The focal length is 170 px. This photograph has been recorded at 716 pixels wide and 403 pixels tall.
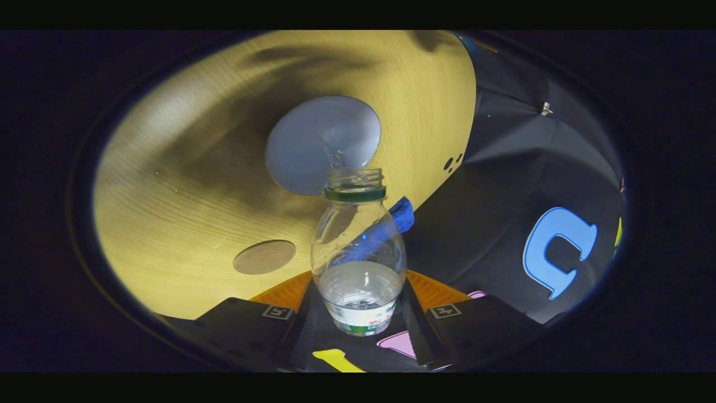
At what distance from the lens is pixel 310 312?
0.089 meters

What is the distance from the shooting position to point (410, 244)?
1.532 ft

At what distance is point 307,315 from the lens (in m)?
0.083

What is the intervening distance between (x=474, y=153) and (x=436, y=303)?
2.030 feet

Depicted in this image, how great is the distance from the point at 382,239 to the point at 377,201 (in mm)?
25

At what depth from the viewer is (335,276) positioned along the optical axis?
9.9 cm

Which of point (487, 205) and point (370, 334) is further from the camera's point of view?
point (487, 205)

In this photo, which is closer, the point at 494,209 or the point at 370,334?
the point at 370,334

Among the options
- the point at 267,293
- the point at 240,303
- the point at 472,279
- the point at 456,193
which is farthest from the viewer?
the point at 456,193

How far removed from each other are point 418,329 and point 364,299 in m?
0.044

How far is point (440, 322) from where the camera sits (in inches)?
2.32

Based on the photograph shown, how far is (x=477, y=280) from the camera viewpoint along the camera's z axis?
1.033 feet

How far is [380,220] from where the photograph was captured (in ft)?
0.324

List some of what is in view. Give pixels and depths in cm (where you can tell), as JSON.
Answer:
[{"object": "open cup", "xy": [321, 142]}, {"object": "bottle", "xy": [358, 257], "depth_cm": 9.6}, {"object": "coaster", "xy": [264, 257]}]

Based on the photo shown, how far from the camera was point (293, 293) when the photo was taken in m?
0.100

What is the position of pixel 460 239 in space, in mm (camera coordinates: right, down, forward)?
(283, 78, 403)

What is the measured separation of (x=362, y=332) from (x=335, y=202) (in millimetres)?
132

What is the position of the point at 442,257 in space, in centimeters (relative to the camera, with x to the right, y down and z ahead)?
(22.7, 13.0, 40.1)
